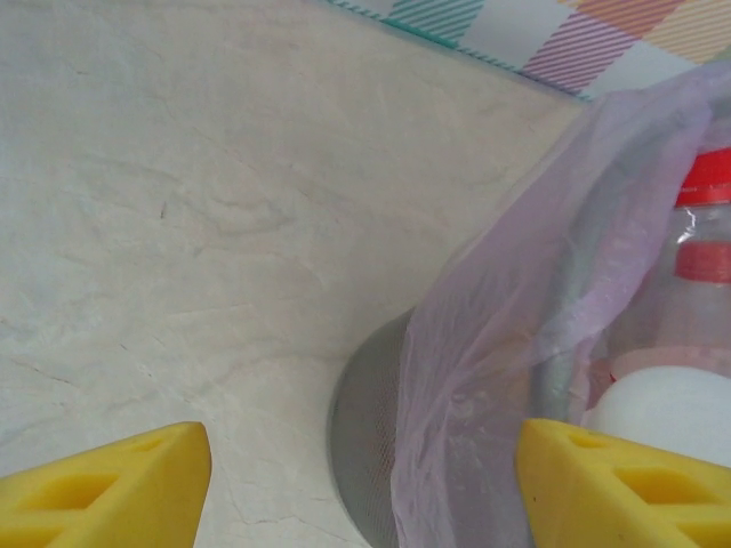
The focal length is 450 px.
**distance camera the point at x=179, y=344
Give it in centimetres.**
~33.5 cm.

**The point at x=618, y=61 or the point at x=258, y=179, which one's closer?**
The point at x=258, y=179.

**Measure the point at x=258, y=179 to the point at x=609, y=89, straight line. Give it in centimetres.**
~45.5 cm.

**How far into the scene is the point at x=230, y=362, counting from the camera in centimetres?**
~34.2 cm.

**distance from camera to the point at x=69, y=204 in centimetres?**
~33.5 cm.

